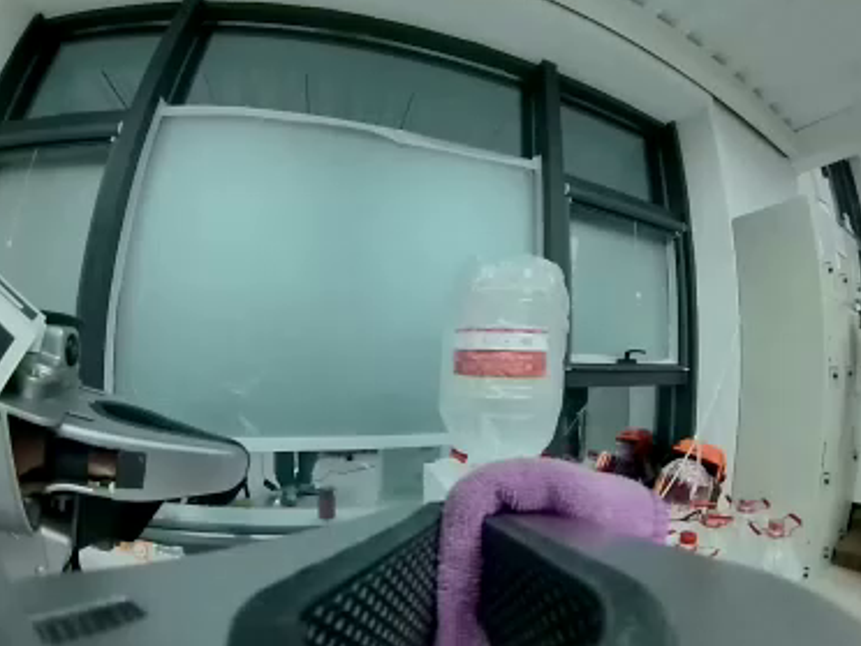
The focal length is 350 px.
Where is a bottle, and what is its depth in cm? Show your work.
Pixel: (505, 341)
Edges: (442, 358), (562, 368)
Span in pixels = √((562 - 442)² + (368 - 358)²) = 120 px
Real span ≈ 25.2 cm
Depth = focal length · real span / span in pixels = 350 · 25.2 / 120 = 73.5 cm
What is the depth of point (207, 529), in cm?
99.1
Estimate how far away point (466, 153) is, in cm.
137.8
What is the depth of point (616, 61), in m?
1.44
